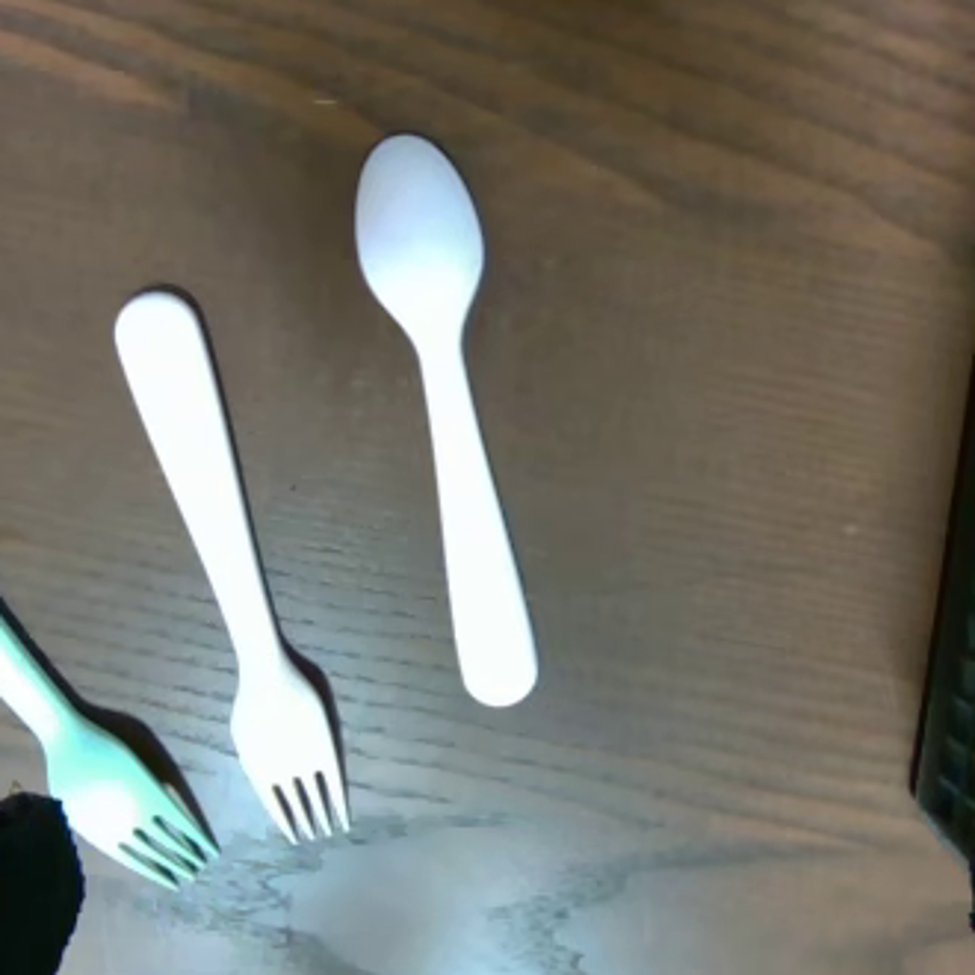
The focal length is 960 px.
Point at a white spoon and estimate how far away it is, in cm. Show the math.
Location: (421, 231)
Edges: (393, 136), (530, 690)
Apparent size = √((530 − 393)² + (690 − 136)²) = 571 px
True size ≈ 16.0 cm
Depth = focal length × true size / apparent size = 960 × 16.0 / 571 = 26.9 cm
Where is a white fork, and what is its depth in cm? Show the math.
Location: (282, 728)
Edges: (152, 294), (312, 838)
Apparent size = √((312 − 152)² + (838 − 294)²) = 567 px
True size ≈ 16.0 cm
Depth = focal length × true size / apparent size = 960 × 16.0 / 567 = 27.1 cm
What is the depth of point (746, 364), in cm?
28.0
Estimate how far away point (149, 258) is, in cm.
25.8
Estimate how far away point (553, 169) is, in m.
0.268
